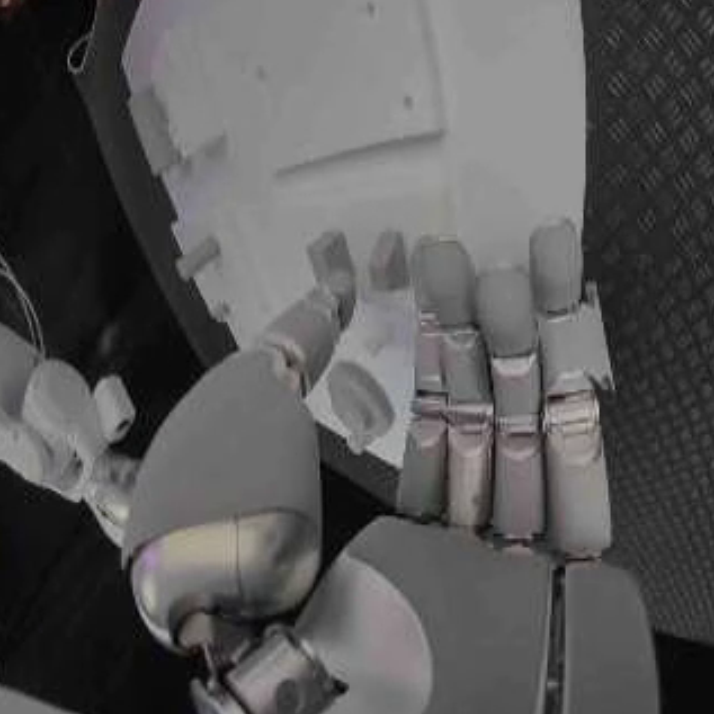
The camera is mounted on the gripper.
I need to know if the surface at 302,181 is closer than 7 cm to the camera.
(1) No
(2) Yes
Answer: 1
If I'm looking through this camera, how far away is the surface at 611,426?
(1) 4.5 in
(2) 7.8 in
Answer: 1
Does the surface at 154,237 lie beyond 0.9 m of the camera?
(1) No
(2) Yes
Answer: 1
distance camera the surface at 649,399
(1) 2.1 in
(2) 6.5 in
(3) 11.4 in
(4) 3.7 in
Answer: 4
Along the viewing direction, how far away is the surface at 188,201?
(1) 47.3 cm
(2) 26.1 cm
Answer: 2
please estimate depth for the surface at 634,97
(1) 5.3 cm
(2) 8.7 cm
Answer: 1
